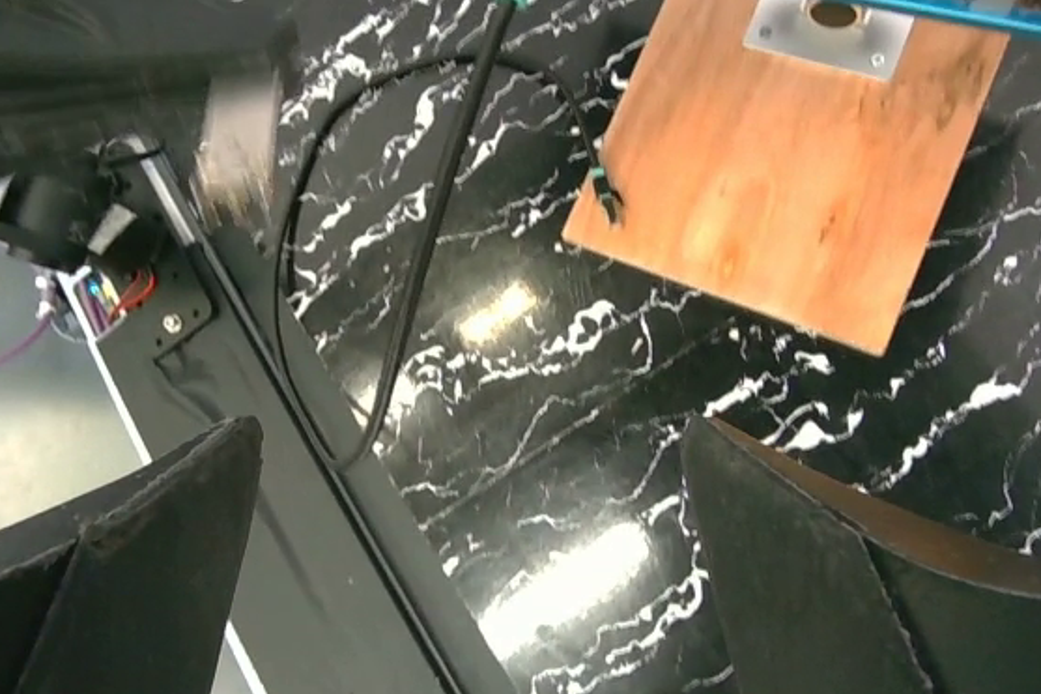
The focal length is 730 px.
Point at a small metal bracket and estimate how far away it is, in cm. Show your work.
Pixel: (869, 45)
Edges: (754, 13), (903, 50)
Apparent span = √((903 - 754)² + (50 - 13)²) = 154 px
Actual span ≈ 10.0 cm
Depth = focal length × actual span / apparent span = 730 × 10.0 / 154 = 47.4 cm
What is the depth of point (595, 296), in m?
0.521
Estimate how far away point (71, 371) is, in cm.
62.5
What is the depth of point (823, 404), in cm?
47.1
